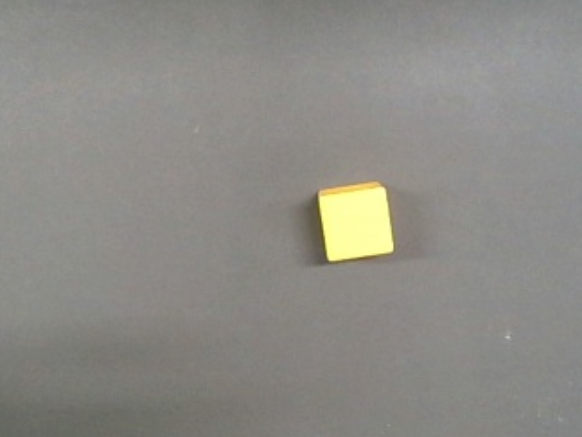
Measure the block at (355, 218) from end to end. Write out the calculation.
True size ≈ 5.9 cm
Opposite edges: (351, 183), (361, 260)
Size in the image = √((361 - 351)² + (260 - 183)²) = 78 px
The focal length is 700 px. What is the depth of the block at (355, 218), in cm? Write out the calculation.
Distance from the camera = focal length · true size / size in the image = 700 · 5.9 / 78 = 52.9 cm
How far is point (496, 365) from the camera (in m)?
0.585
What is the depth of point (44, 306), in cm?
59.8
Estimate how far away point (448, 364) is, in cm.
58.7
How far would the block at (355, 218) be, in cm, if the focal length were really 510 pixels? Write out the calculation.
Distance from the camera = focal length · true size / size in the image = 510 · 5.9 / 78 = 38.6 cm
